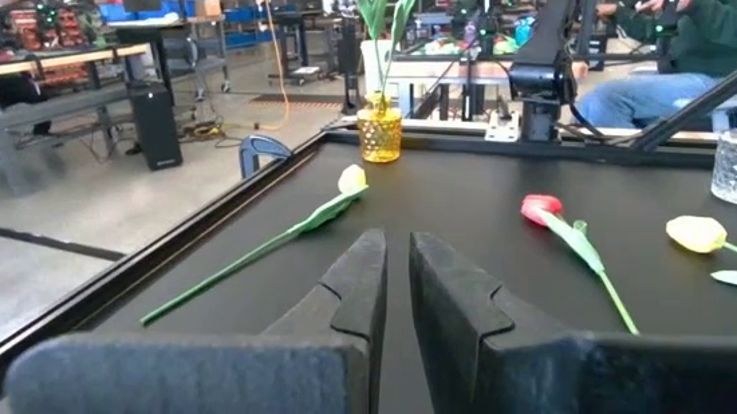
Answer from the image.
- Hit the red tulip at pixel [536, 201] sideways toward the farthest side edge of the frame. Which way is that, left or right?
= left
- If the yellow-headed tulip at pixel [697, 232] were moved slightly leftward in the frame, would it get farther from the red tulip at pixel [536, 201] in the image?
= no
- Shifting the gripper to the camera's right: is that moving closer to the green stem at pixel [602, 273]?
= yes
